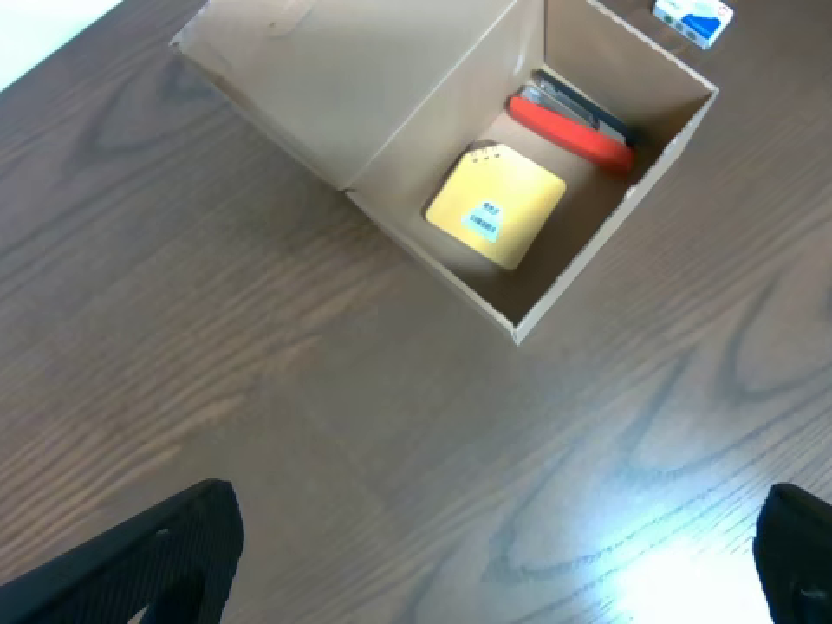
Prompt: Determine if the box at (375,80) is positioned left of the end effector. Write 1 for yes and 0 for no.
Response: 1

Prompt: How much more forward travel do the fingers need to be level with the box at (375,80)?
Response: Approximately 0.314m.

